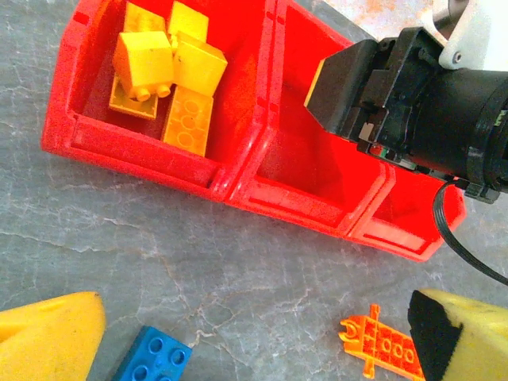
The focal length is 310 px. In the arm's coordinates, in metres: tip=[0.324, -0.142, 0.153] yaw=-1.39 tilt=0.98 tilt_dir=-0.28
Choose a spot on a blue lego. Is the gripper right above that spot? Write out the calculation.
Blue lego: at (155, 359)
Going straight down, the gripper lands at: (137, 314)
Gap right in the image ≈ 0.009 m
Gap up in the image ≈ -0.025 m
Image right, in the arm's axes = (cos(yaw), sin(yaw)) = (cos(-1.39), sin(-1.39)) = (0.180, -0.984)
Image up, in the arm's axes = (-sin(yaw), cos(yaw)) = (0.984, 0.180)
Move = gap right × image right + gap up × image up = 0.009 × (0.180, -0.984) + (-0.025) × (0.984, 0.180) = (-0.023, -0.013) m
Target = tip + move = (0.324, -0.142) + (-0.023, -0.013) = (0.301, -0.155) m
Length of the move = √((-0.023)² + (-0.013)²) = 0.026 m
Lined up (within 0.02 m)? 0.026 ≥ 0.02, so no
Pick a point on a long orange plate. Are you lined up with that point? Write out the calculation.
Long orange plate: at (383, 345)
Going straight down, the gripper lands at: (137, 314)
Gap right in the image ≈ 0.211 m
Gap up in the image ≈ -0.025 m
Image right, in the arm's axes = (cos(yaw), sin(yaw)) = (cos(-1.39), sin(-1.39)) = (0.180, -0.984)
Image up, in the arm's axes = (-sin(yaw), cos(yaw)) = (0.984, 0.180)
Move = gap right × image right + gap up × image up = 0.211 × (0.180, -0.984) + (-0.025) × (0.984, 0.180) = (0.013, -0.212) m
Target = tip + move = (0.324, -0.142) + (0.013, -0.212) = (0.337, -0.354) m
Length of the move = √(0.013² + (-0.212)²) = 0.212 m
Lined up (within 0.02 m)? 0.212 ≥ 0.02, so no
